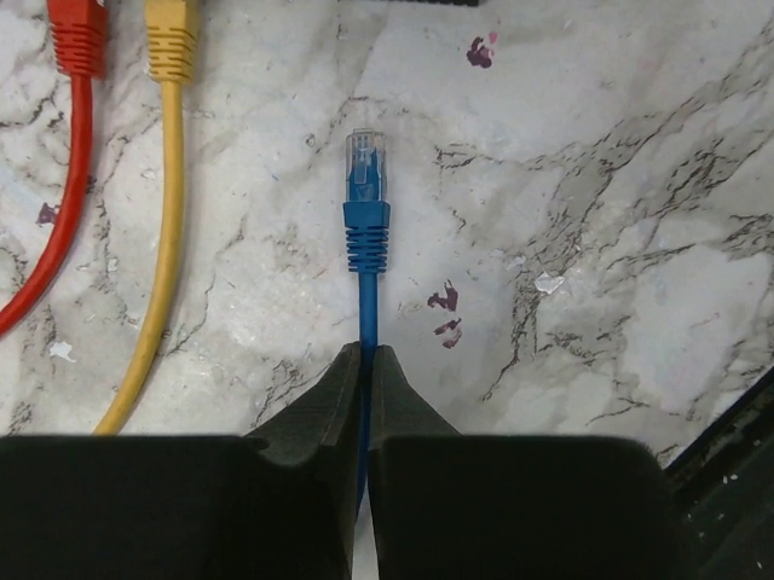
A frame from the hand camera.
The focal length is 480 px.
To measure how far the red plug at (79, 21) is from the gripper, holding the tape's zero end at the gripper, which way would the tape run as seen from the camera, left or right? left
If a marble started at the yellow plug at (171, 18) and rolled straight toward the right edge of the photo, would it cross the photo's centre line? yes
